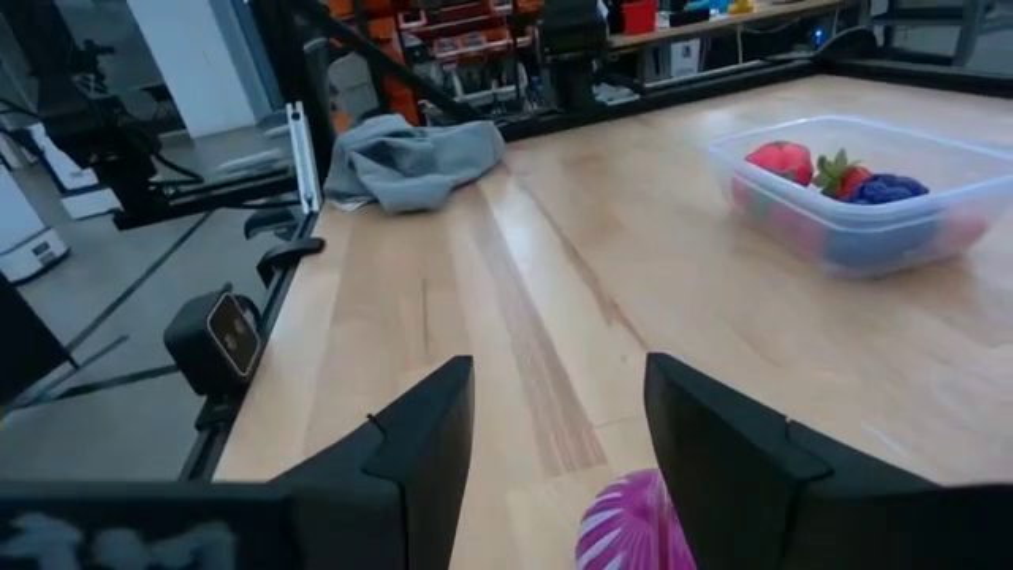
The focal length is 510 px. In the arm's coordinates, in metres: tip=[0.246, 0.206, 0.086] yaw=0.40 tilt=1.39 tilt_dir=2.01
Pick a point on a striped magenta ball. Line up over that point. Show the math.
Striped magenta ball: at (630, 539)
Spot straight below the gripper: (596, 559)
Error right in the picture ~ 0.010 m
Error up in the picture ~ 0.002 m
Picture right, in the arm's axes = (cos(yaw), sin(yaw)) = (cos(0.40), sin(0.40)) = (0.921, 0.389)
Picture up, in the arm's axes = (-sin(yaw), cos(yaw)) = (-0.389, 0.921)
Move = error right * picture right + error up * picture up = 0.010 * (0.921, 0.389) + 0.002 * (-0.389, 0.921) = (0.008, 0.006) m
New position = tip + move = (0.246, 0.206) + (0.008, 0.006) = (0.254, 0.212) m
Distance to move = sqrt(0.008**2 + 0.006**2) = 0.010 m
Lined up already (within 0.02 m)? 0.010 < 0.02, so yes
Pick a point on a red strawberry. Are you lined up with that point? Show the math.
Red strawberry: at (782, 157)
Spot straight below the gripper: (596, 559)
Error right in the picture ~ 0.173 m
Error up in the picture ~ 0.278 m
Picture right, in the arm's axes = (cos(yaw), sin(yaw)) = (cos(0.40), sin(0.40)) = (0.921, 0.389)
Picture up, in the arm's axes = (-sin(yaw), cos(yaw)) = (-0.389, 0.921)
Move = error right * picture right + error up * picture up = 0.173 * (0.921, 0.389) + 0.278 * (-0.389, 0.921) = (0.051, 0.323) m
New position = tip + move = (0.246, 0.206) + (0.051, 0.323) = (0.297, 0.529) m
Distance to move = sqrt(0.051**2 + 0.323**2) = 0.327 m
Lined up (within 0.02 m)? 0.327 >= 0.02, so no
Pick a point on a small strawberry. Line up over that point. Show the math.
Small strawberry: at (842, 174)
Spot straight below the gripper: (596, 559)
Error right in the picture ~ 0.207 m
Error up in the picture ~ 0.261 m
Picture right, in the arm's axes = (cos(yaw), sin(yaw)) = (cos(0.40), sin(0.40)) = (0.921, 0.389)
Picture up, in the arm's axes = (-sin(yaw), cos(yaw)) = (-0.389, 0.921)
Move = error right * picture right + error up * picture up = 0.207 * (0.921, 0.389) + 0.261 * (-0.389, 0.921) = (0.089, 0.321) m
New position = tip + move = (0.246, 0.206) + (0.089, 0.321) = (0.335, 0.527) m
Distance to move = sqrt(0.089**2 + 0.321**2) = 0.333 m
Lined up already (within 0.02 m)? 0.333 >= 0.02, so no
